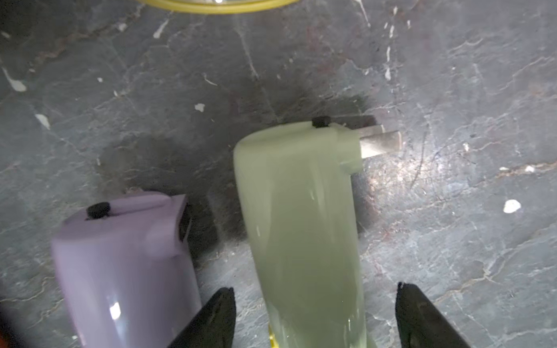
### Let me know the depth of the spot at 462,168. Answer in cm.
Roughly 10.3 cm from the viewpoint.

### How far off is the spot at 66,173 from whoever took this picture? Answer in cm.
Looks like 11.7 cm.

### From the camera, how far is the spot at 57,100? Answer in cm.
10.6 cm from the camera.

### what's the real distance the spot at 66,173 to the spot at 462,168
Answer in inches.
The distance is about 6.2 in.

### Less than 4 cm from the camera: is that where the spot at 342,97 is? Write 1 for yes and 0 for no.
0

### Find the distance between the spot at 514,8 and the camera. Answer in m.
Roughly 0.080 m from the viewpoint.

